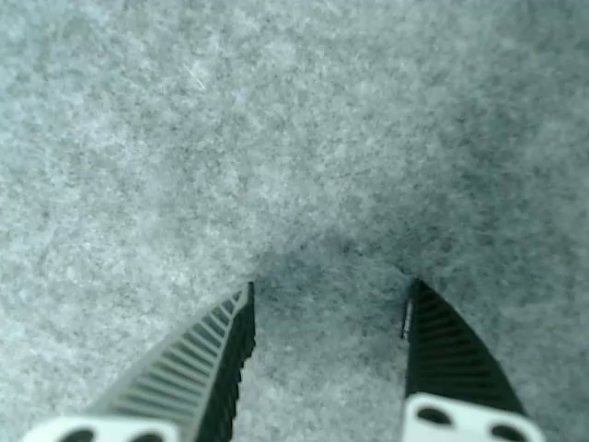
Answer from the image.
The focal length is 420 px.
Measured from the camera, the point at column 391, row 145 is 11.1 cm away.
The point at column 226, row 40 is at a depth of 10.6 cm.
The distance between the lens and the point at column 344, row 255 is 11.9 cm.
